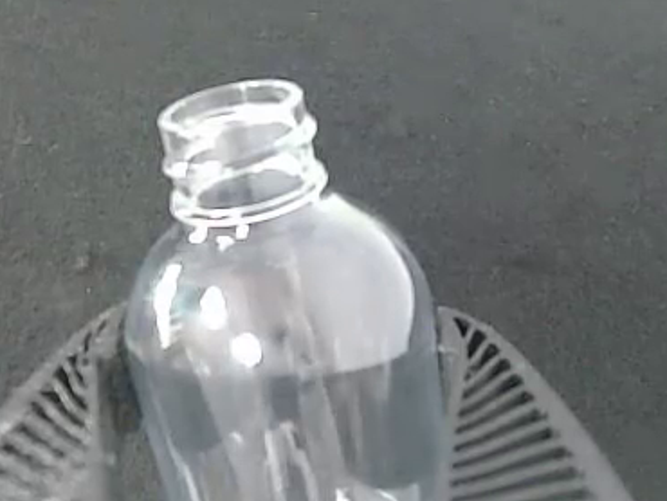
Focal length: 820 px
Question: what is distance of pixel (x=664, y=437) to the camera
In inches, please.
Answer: Roughly 9.3 inches from the viewpoint.

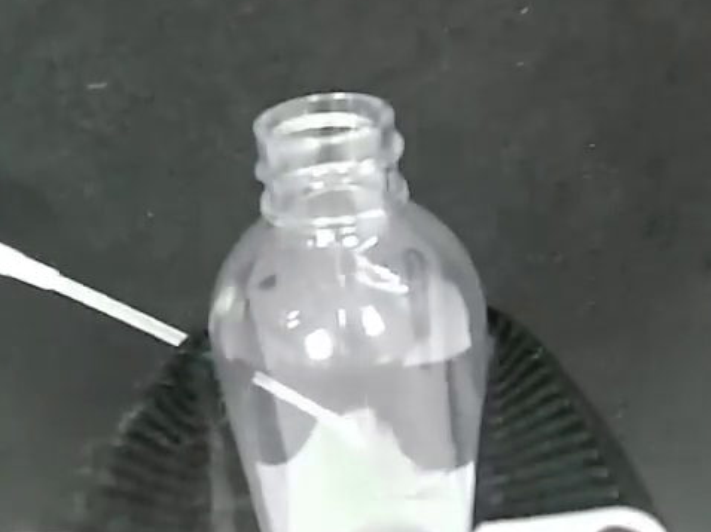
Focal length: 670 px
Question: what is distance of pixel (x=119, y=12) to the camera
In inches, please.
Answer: Roughly 4.7 inches from the viewpoint.

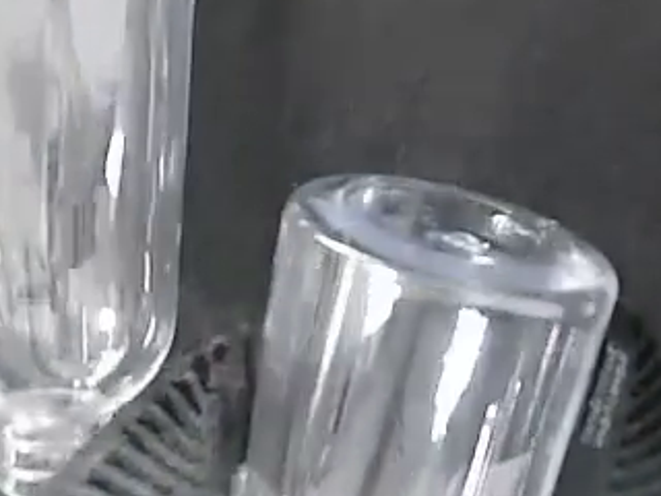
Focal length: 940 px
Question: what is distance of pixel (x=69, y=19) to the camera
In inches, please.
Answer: Roughly 5.6 inches from the viewpoint.

